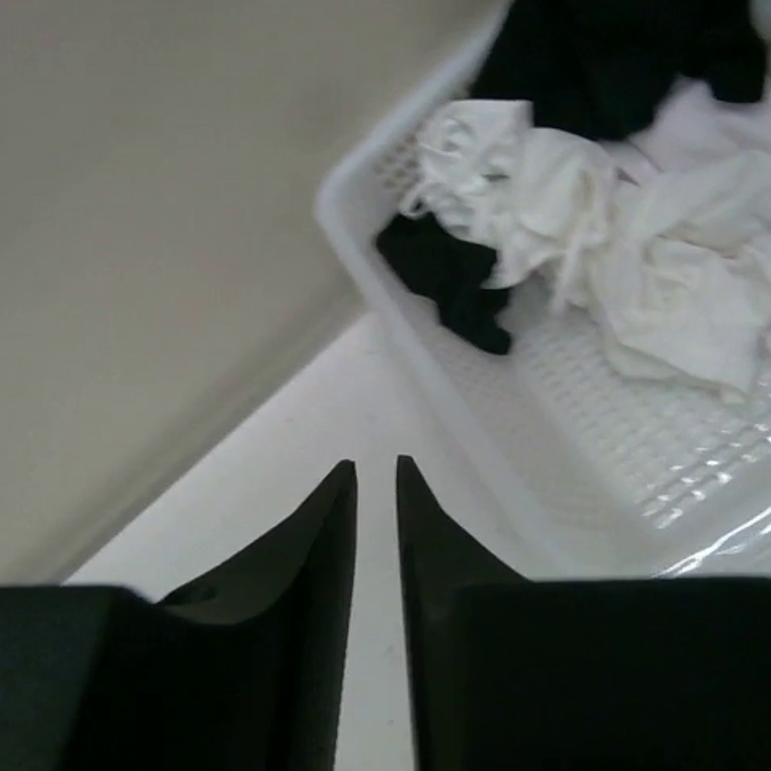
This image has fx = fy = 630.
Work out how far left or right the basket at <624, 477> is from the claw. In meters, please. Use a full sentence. Compared with the fingertips, the basket sits off to the side by 0.137 meters right.
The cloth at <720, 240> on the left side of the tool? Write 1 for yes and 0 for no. 0
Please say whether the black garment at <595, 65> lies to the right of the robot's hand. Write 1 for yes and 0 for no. 1
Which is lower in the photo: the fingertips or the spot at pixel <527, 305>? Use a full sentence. In the photo, the fingertips appear lower than the spot at pixel <527, 305>.
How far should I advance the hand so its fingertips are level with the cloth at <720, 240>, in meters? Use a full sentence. For the fingertips to be even with the cloth at <720, 240>, the arm must advance 0.209 meters.
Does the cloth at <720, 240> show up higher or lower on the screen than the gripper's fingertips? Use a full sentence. In the image, the cloth at <720, 240> appears higher than the gripper's fingertips.
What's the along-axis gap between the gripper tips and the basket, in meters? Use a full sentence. Along where the gripper points, the separation between its tips and the basket is 0.114 meters.
